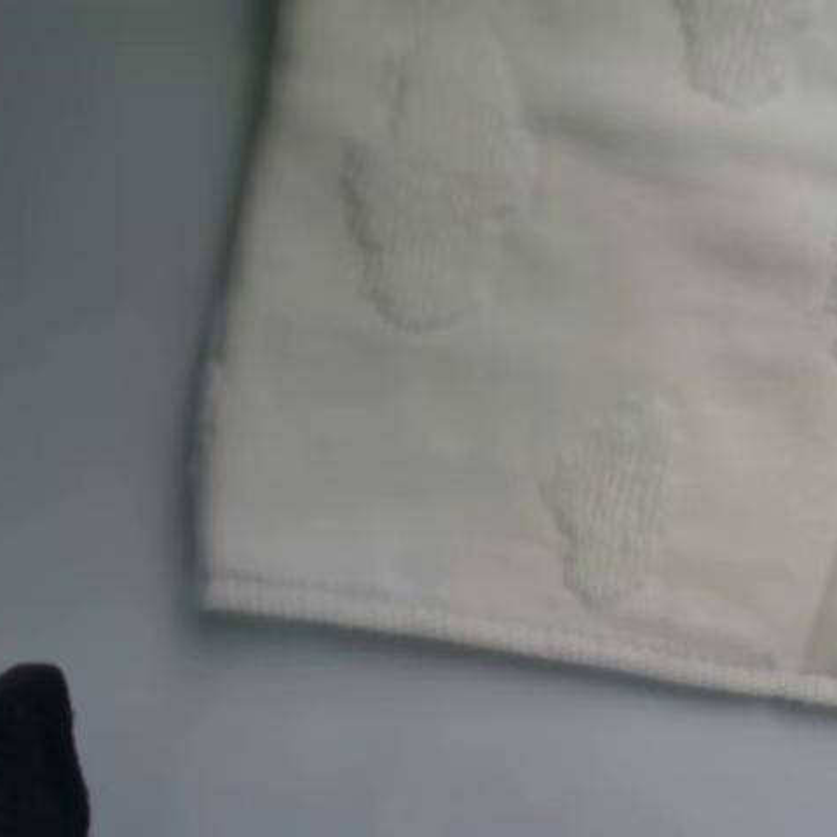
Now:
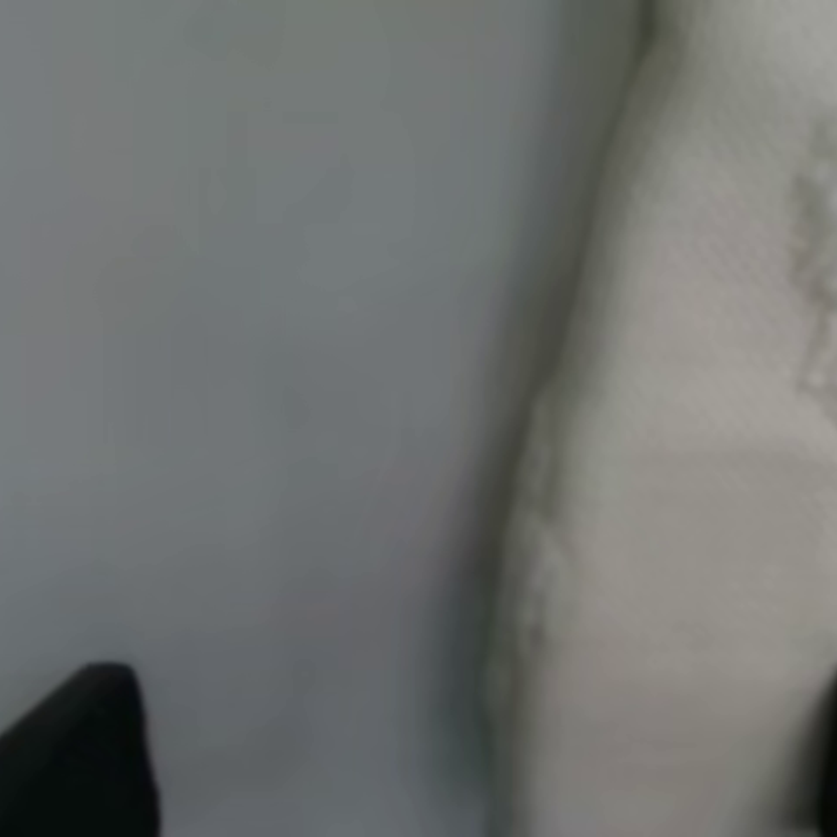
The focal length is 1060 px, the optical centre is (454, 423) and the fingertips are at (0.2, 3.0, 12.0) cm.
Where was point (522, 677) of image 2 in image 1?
[204, 456]
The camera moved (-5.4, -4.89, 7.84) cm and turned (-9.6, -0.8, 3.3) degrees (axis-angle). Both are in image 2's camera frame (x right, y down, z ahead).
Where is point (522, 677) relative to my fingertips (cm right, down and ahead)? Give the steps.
In image 1: (204, 456)
Lens distortion: small
Corrected for the turn = (204, 456) rotated by (9.6, 0.8, -3.3) degrees = (215, 292)
Shift in y = 292 - 677 = -385 px
Pixels from centre = 292 - 423 = -131 px
Depth = (focal length · move down - pixels from centre · move ahead) / shift = (1060 · (-4.89) - (-131) · 7.84) / (-385) = (-5183.4 - (-1027.04)) / (-385) = -4156.36 / (-385) = 10.8 cm
Right of the camera = (x - centre x) · depth / focal length = (522 - 454) · 10.8 / 1060 = 0.7 cm
Down from the camera = (y - centre y) · depth / focal length = (677 - 423) · 10.8 / 1060 = 2.6 cm
From the fingertips = (right, down, depth) - fingertips = (0.7, 2.6, 10.8) - (0.2, 3.0, 12.0) = (0.5, -0.4, -1.2) cm
Is that point where the fingertips would close? yes
